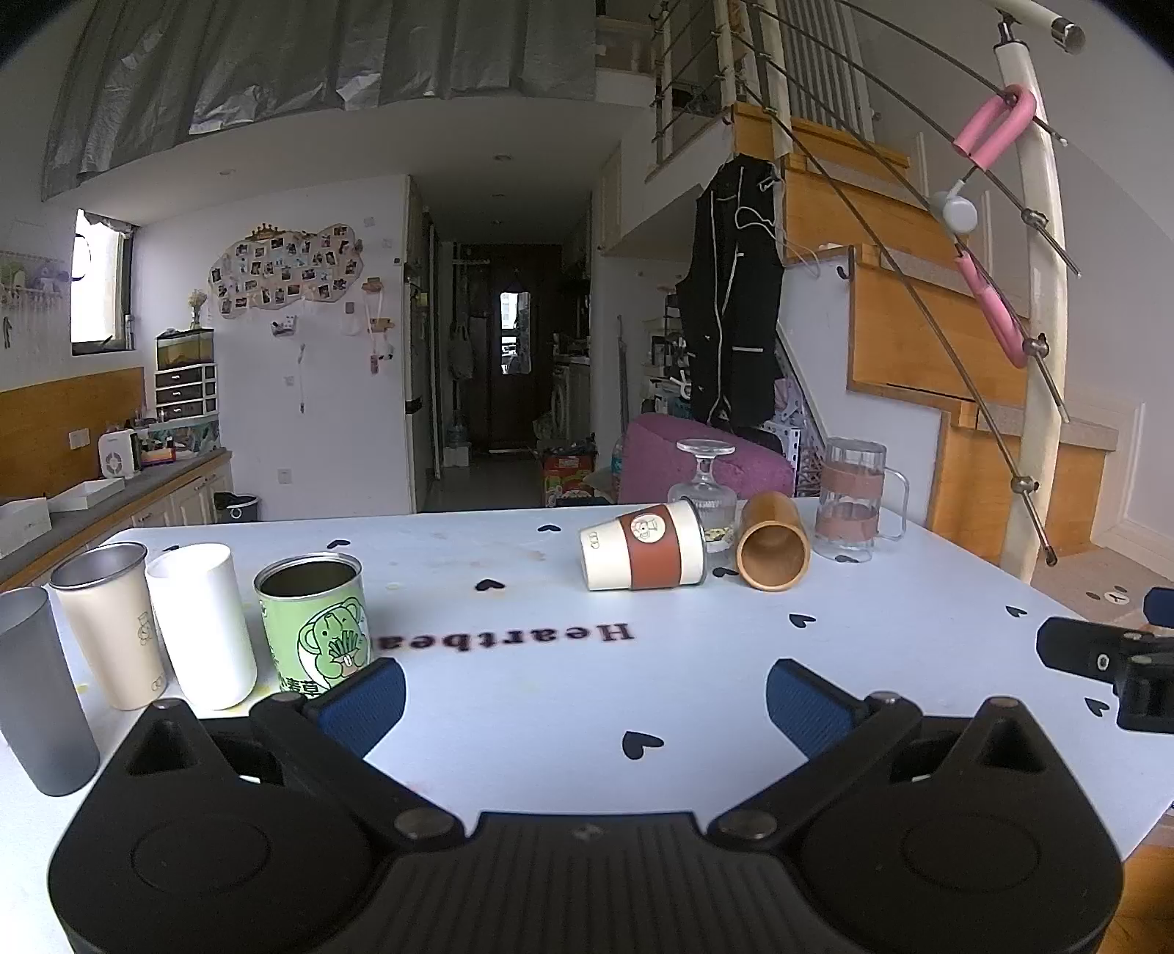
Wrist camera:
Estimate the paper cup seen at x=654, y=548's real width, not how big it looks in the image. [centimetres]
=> Best guess: 6.5 cm.
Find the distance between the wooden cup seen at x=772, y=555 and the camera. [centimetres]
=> The camera is 49.6 cm from the wooden cup seen at x=772, y=555.
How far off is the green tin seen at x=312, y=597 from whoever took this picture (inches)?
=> Close to 11.0 in.
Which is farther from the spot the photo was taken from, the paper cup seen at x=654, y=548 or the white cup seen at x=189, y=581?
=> The paper cup lies farther out.
